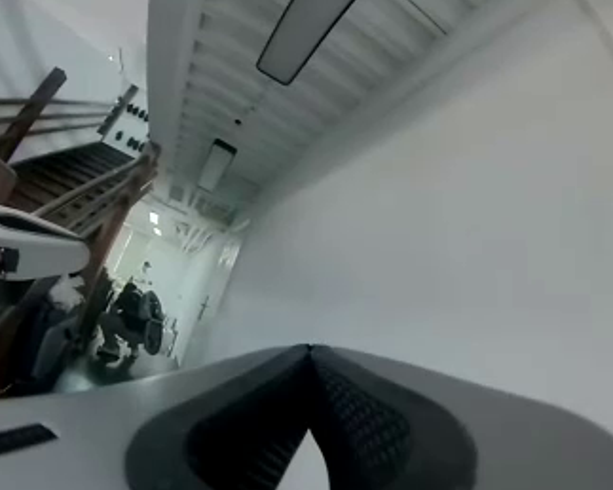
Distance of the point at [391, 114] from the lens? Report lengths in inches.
Its depth is about 51.3 in.
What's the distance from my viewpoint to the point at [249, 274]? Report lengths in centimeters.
About 245.4 cm.
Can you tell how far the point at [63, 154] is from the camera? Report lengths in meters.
3.055 m.
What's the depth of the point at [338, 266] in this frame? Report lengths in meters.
The camera is 1.229 m from the point at [338, 266].
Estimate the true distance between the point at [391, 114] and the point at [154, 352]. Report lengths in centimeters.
Roughly 380.5 cm in a straight line.
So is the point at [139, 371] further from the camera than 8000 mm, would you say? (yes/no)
No.
